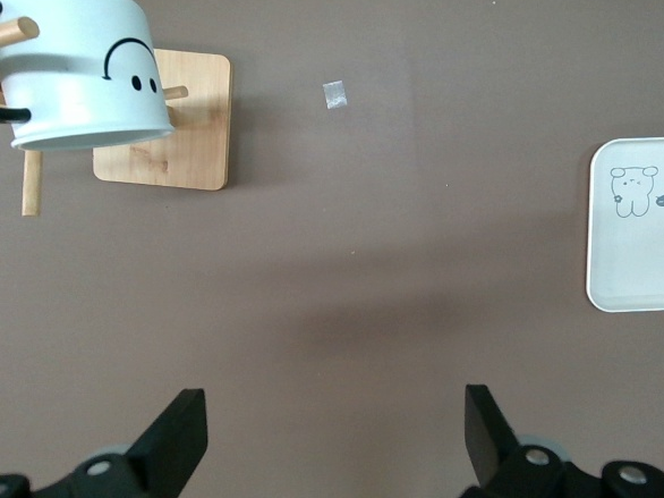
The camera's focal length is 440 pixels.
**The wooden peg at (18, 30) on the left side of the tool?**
Yes.

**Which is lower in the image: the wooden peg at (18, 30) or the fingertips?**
The fingertips.

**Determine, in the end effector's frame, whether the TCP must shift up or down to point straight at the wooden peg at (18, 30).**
Up.

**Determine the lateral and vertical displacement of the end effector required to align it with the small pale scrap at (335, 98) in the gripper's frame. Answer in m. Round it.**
Left by 0.03 meters; up by 0.19 meters.

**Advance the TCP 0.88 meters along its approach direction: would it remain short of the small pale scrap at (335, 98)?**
No.

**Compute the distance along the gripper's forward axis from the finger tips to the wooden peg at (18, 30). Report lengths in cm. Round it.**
5 centimeters.

